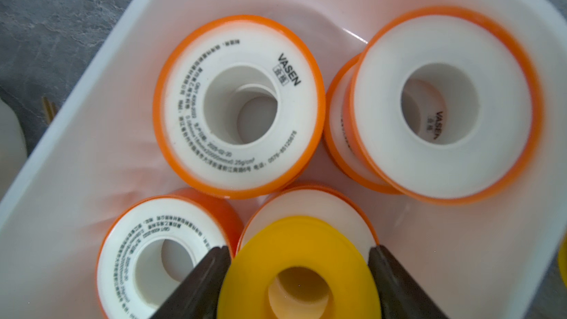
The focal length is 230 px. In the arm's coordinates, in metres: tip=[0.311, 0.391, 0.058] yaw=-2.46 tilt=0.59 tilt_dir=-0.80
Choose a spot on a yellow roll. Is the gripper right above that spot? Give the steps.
Yellow roll: pixel (299, 242)
Spot straight below the gripper: (299, 258)
Gap right in the image ≈ 0.001 m
Gap up in the image ≈ 0.012 m
Image right, in the arm's axes = (cos(yaw), sin(yaw)) = (cos(-2.46), sin(-2.46)) = (-0.777, -0.630)
Image up, in the arm's axes = (-sin(yaw), cos(yaw)) = (0.630, -0.777)
Move = gap right × image right + gap up × image up = 0.001 × (-0.777, -0.630) + 0.012 × (0.630, -0.777) = (0.007, -0.010) m
New position = tip + move = (0.311, 0.391) + (0.007, -0.010) = (0.318, 0.381) m
Length of the move = √(0.007² + (-0.010)²) = 0.012 m
Lined up (within 0.02 m)? 0.012 < 0.02, so yes
